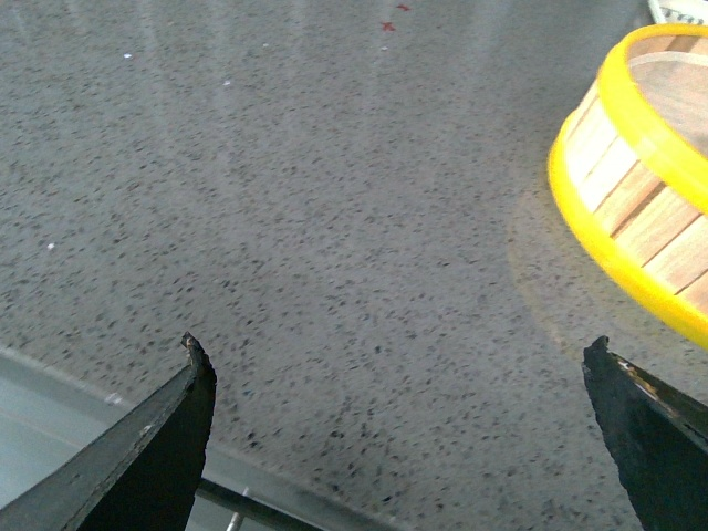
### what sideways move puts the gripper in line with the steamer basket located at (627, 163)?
From here, 117 millimeters to the right.

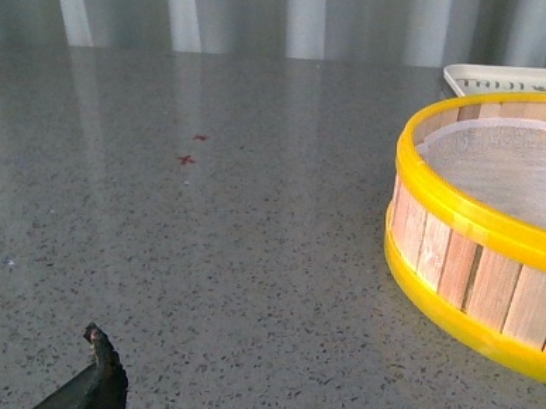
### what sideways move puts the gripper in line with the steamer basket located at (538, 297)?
From here, 85 millimeters to the right.

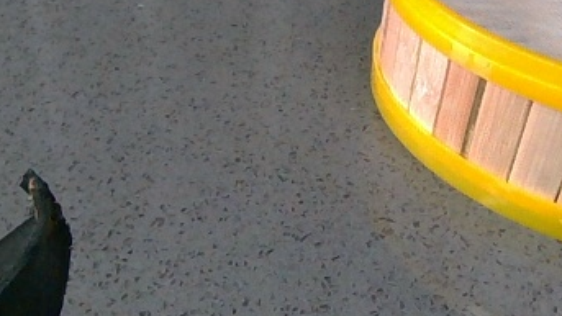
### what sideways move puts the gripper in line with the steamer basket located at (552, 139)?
From here, 86 millimeters to the right.

